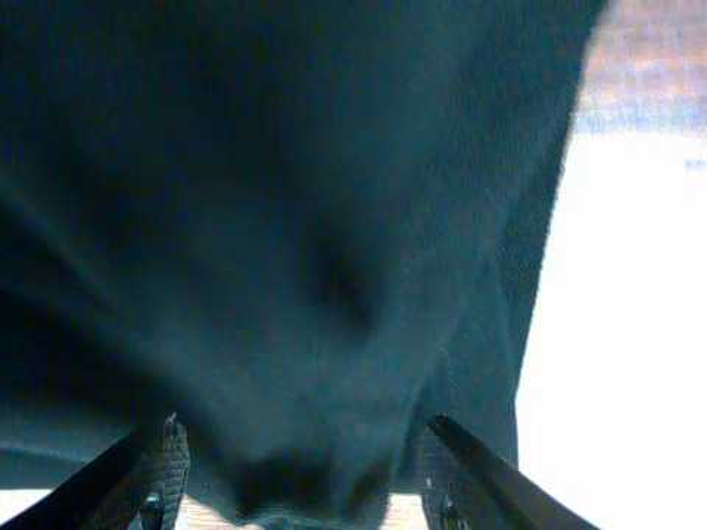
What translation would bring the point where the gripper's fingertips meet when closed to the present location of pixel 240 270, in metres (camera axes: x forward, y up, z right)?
(0.021, 0.033, -0.017)

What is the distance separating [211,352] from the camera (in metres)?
0.126

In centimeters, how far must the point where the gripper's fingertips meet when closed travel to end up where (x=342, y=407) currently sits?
4.2

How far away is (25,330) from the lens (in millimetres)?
118

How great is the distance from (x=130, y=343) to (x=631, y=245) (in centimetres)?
12.9

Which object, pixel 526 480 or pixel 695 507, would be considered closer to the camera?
pixel 526 480

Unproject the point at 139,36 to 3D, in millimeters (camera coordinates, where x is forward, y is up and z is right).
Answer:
(89, 45, -42)

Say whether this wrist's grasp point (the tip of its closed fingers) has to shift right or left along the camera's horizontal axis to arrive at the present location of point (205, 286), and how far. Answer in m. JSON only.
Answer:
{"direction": "left", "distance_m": 0.027}

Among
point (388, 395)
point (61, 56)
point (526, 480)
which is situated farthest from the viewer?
point (388, 395)

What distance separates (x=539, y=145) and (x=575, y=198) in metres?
0.018

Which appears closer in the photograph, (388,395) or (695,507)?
(388,395)

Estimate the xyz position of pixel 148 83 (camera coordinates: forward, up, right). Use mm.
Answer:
(93, 37, -42)

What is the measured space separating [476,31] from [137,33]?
0.214ft

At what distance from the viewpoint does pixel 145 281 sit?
0.377 feet

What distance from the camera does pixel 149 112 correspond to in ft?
0.313

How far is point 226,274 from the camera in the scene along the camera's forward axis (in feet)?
0.378

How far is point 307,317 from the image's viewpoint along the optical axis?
0.122 meters

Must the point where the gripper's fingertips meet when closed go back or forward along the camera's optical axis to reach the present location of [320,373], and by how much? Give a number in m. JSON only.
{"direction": "forward", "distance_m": 0.036}

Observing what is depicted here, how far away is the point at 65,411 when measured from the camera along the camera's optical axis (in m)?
0.125

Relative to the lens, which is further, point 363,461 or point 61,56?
point 363,461

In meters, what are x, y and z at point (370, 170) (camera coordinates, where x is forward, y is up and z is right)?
(0.104, 0.020, 0.003)

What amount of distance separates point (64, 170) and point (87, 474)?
6.9cm

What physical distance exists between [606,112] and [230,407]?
0.118 metres

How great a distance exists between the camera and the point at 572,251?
0.122 metres

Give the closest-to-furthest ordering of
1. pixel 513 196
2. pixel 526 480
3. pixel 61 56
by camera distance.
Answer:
1. pixel 526 480
2. pixel 61 56
3. pixel 513 196

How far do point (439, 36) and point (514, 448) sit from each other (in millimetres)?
117

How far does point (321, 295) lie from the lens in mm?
118
